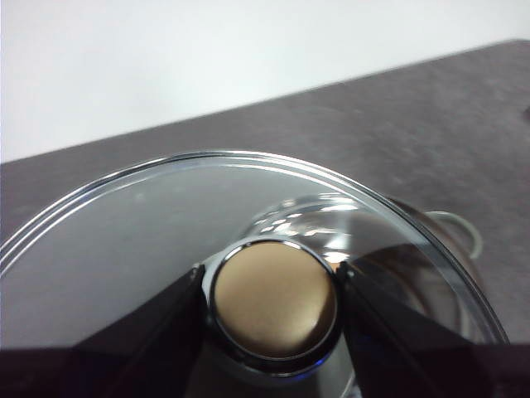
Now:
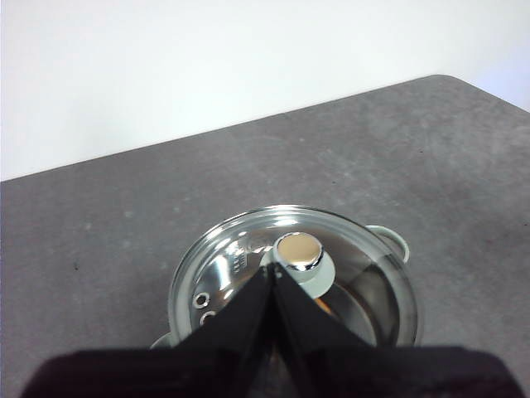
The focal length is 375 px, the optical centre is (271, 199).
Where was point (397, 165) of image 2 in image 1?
[465, 141]
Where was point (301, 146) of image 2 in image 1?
[357, 118]
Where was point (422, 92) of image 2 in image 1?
[497, 58]
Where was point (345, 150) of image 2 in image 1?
[406, 123]
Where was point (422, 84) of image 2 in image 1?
[497, 49]
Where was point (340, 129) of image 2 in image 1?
[401, 100]
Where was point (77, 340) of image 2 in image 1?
hidden
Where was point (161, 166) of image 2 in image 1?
[211, 138]
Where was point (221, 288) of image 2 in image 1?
hidden
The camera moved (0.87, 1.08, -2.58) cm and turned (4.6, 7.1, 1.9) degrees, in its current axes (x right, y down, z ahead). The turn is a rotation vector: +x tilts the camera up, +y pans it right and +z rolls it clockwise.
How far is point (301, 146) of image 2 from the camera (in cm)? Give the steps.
Match in image 1: (357, 118)
Lens distortion: small
Corrected for the turn = (357, 118) rotated by (-4.6, -7.1, -1.9) degrees = (306, 148)
Parallax in x = 306 − 301 = 5 px, too small to triangulate
Depth by eye ≈ 81.3 cm
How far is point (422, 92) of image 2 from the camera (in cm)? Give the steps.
Match in image 1: (497, 58)
Lens distortion: small
Corrected for the turn = (497, 58) rotated by (-4.6, -7.1, -1.9) degrees = (429, 93)
Parallax in x = 429 − 422 = 7 px, too small to triangulate
Depth by eye ≈ 101.4 cm
